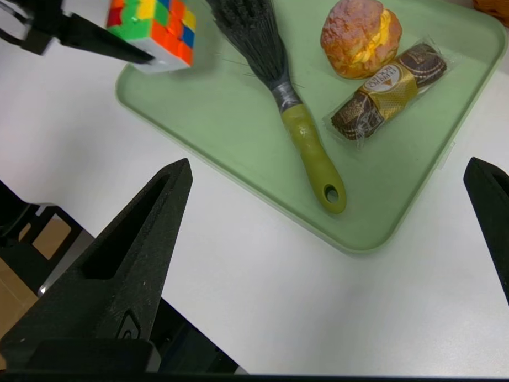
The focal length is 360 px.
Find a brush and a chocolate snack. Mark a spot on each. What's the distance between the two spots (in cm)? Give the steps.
Brush: at (240, 2), depth ≈ 33.8 cm
Chocolate snack: at (372, 106), depth ≈ 32.8 cm
Gap in the image plane ≈ 15.9 cm
Depth gap = 33.8 - 32.8 = 1.0 cm
Straight-line distance = √(gap in the image plane² + depth gap²) = √(15.9² + 1.0²) = 15.9 cm
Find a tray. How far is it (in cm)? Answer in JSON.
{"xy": [206, 103], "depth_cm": 41.3}
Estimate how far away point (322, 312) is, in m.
0.323
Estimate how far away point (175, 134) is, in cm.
41.2
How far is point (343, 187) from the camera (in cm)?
32.5
